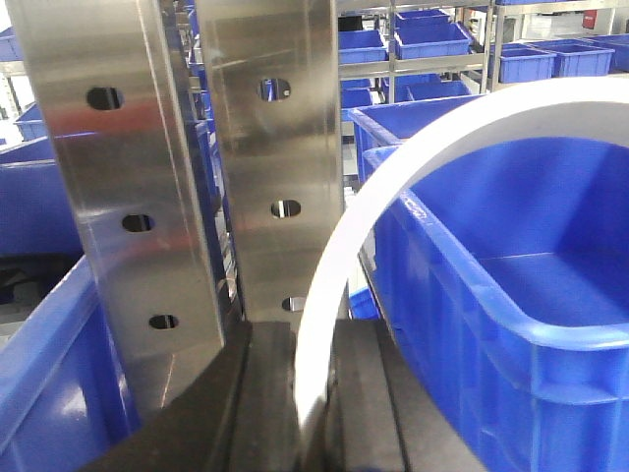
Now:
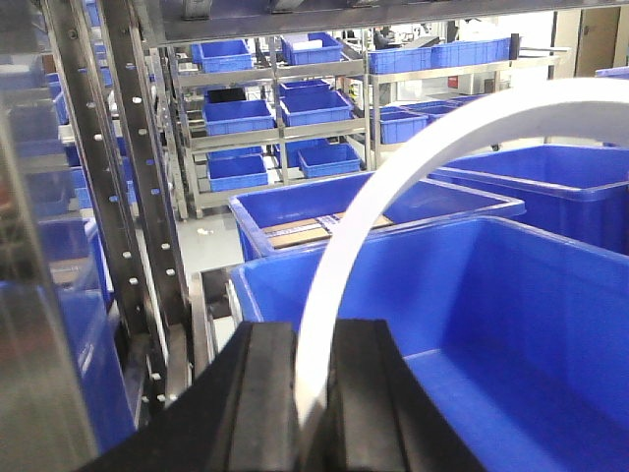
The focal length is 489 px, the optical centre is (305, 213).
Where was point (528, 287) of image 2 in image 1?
out of view
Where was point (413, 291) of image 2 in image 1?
[532, 193]
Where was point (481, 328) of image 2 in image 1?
[599, 238]
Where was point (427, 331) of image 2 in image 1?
[541, 235]
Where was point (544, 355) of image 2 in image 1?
out of view
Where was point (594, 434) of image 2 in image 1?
out of view
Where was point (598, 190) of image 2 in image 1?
out of view
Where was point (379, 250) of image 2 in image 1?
[503, 148]
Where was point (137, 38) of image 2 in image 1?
out of view
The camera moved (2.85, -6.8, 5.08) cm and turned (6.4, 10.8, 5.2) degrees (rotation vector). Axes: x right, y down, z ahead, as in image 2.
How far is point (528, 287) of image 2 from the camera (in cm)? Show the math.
Same point in image 1: out of view, so can't triangulate
Estimated depth ≈ 52.2 cm
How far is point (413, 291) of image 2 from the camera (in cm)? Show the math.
Same point in image 1: (532, 193)
Lens distortion: small
Without the rotation = (532, 193) rotated by (-6.4, -10.8, -5.2) degrees = (428, 232)
Parallax in y = 232 − 291 = -59 px
Pixels from centre = 232 − 213 = 19 px
Depth = (focal length × move down − pixels from centre × move ahead) ÷ parallax = (489 × (-6.8) − 19 × 5.08) ÷ (-59) = (-3325.2 − 96.52) ÷ (-59) = -3421.72 ÷ (-59) = 58.0 cm
